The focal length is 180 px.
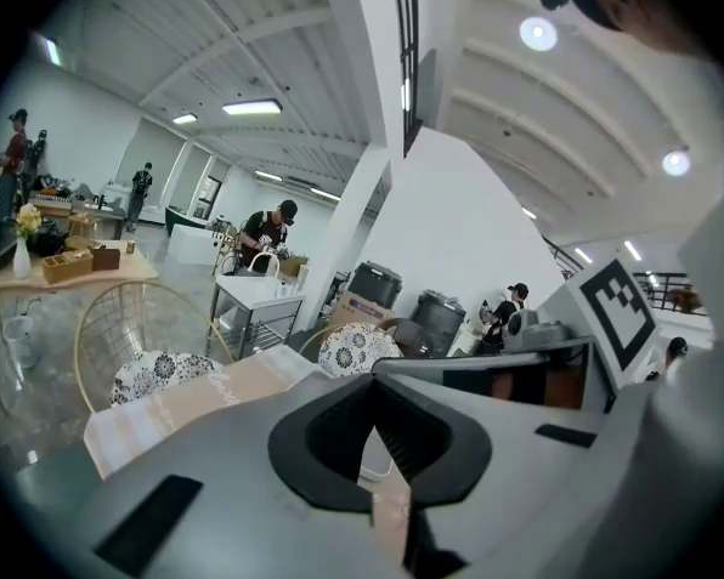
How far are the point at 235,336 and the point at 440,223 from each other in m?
2.961

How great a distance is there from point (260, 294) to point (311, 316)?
0.775m

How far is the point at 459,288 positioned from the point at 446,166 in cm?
190.7

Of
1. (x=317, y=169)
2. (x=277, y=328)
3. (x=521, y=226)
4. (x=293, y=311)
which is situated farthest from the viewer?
(x=317, y=169)

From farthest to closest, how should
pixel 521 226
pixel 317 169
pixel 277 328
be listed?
pixel 317 169
pixel 521 226
pixel 277 328

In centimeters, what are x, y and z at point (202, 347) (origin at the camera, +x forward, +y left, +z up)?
(143.0, 155.6, -57.0)

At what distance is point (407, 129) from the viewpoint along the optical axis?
2393 millimetres

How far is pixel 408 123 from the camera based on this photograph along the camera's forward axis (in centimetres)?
226.6

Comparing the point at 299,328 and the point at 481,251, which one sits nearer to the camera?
the point at 299,328

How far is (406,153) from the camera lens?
8.208ft

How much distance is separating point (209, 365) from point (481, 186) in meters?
3.514

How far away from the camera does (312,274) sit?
1954 millimetres

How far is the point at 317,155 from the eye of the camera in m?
2.989

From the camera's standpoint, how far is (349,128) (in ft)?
6.146

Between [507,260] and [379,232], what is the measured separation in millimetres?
2013

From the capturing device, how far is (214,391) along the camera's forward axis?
325 mm

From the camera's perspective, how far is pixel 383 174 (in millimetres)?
2330

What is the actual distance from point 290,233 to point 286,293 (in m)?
4.437

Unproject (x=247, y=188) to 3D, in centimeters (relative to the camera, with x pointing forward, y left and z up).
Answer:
(522.1, 393.1, 341.7)

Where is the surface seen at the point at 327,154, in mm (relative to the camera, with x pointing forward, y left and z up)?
(2820, 635, 2414)

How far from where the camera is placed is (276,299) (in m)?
1.349

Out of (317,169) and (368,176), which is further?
(317,169)

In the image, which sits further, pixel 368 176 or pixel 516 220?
pixel 516 220
